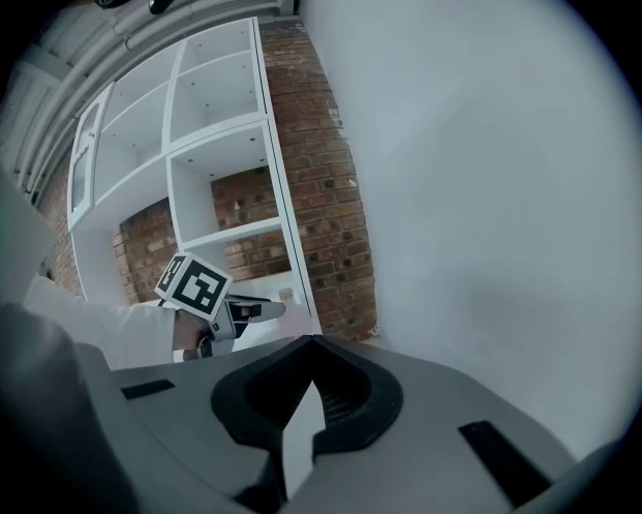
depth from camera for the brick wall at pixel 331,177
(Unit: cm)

About 63.2 cm

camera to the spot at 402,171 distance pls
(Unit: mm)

About 370 mm

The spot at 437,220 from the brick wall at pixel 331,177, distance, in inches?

About 18.6 in

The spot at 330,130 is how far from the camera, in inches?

About 23.4 in

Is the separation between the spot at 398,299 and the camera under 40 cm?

No

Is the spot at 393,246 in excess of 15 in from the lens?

Yes

